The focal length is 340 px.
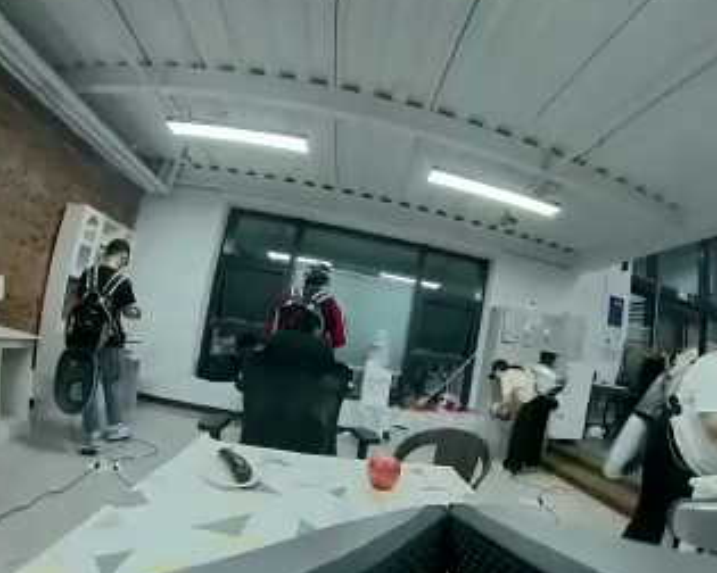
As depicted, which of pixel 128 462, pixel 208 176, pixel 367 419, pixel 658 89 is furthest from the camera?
pixel 208 176

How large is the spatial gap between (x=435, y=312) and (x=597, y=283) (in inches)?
100.90

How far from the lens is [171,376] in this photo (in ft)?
13.12

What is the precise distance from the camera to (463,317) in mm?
4460

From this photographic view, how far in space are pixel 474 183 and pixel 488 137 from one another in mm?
371

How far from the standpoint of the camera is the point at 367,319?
4.50 m

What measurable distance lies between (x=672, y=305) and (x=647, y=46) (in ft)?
17.93

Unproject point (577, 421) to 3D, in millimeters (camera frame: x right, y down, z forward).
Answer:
(2757, 1709, 3572)

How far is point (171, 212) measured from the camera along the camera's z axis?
435.3 centimetres

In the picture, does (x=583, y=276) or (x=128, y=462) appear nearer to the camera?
(x=128, y=462)

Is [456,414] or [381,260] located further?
[381,260]

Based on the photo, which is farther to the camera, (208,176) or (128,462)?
(208,176)

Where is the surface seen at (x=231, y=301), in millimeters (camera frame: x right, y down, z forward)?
(-1646, 166, 4499)

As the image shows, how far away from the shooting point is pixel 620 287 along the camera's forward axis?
4.37m

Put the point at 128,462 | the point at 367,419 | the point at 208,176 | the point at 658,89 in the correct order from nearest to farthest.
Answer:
the point at 658,89
the point at 128,462
the point at 367,419
the point at 208,176

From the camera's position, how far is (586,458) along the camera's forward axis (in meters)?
2.92

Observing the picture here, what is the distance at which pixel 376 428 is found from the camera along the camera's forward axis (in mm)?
3558

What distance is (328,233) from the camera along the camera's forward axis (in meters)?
4.70

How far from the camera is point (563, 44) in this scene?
158.1 cm

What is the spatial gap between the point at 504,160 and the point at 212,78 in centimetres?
230.3

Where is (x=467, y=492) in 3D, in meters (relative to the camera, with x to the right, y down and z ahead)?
(0.246, 0.495, 0.701)

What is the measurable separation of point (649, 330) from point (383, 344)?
15.191 feet

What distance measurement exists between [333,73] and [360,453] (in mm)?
2462
